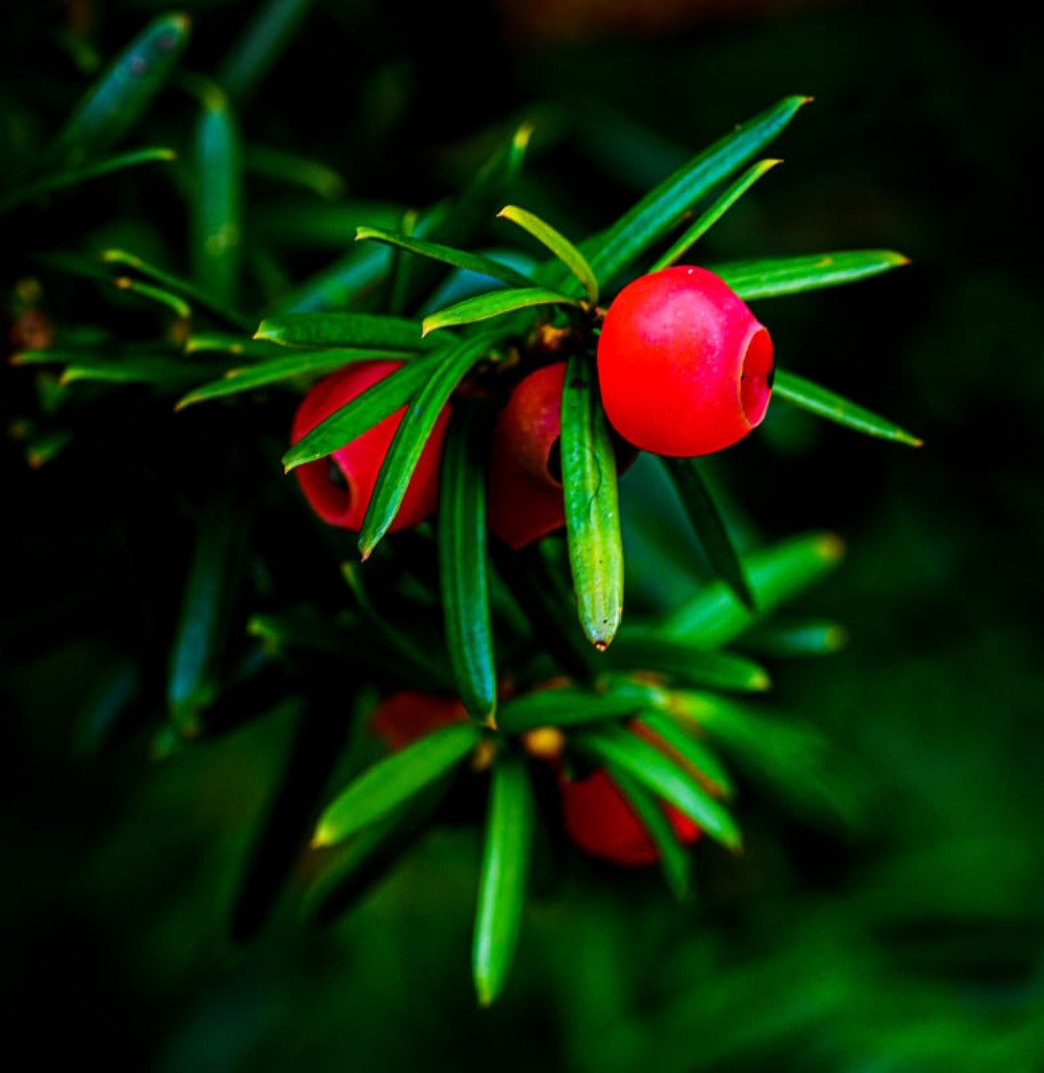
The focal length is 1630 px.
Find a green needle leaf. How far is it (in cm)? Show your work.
Position in the image: (467, 559)
Edges: (462, 407), (473, 718)
Size in pixels = sqrt((473 - 462)^2 + (718 - 407)^2) = 311 px
True size ≈ 1.8 cm
Distance from the camera = focal length * true size / size in pixels = 1630 * 1.8 / 311 = 9.4 cm
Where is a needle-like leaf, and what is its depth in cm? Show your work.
Position in the image: (591, 504)
Edges: (577, 354), (604, 647)
Size in pixels = sqrt((604 - 577)^2 + (647 - 354)^2) = 294 px
True size ≈ 1.6 cm
Distance from the camera = focal length * true size / size in pixels = 1630 * 1.6 / 294 = 8.9 cm
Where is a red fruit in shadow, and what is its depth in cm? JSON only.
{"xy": [683, 364], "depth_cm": 8.4}
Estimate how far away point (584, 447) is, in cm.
9.0
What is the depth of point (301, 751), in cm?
12.6
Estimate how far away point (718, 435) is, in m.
0.086
